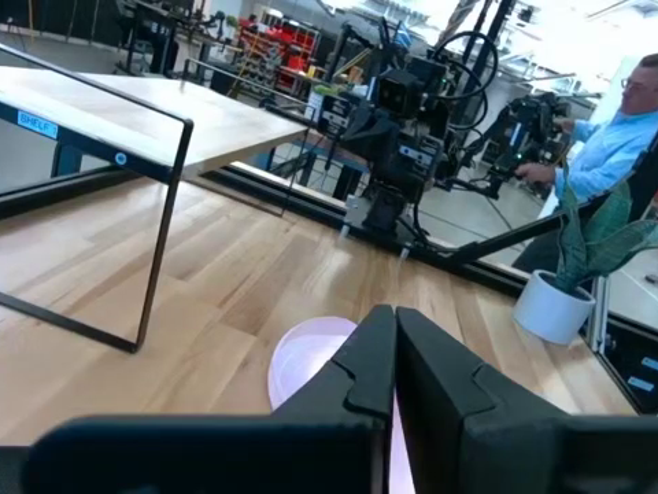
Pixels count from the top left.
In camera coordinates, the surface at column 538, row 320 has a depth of 634 mm.
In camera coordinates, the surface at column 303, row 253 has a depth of 630 mm.
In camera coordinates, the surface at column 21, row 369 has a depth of 296 mm.
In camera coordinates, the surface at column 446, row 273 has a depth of 757 mm.
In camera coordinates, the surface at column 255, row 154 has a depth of 452 mm.
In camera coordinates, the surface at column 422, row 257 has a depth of 766 mm.
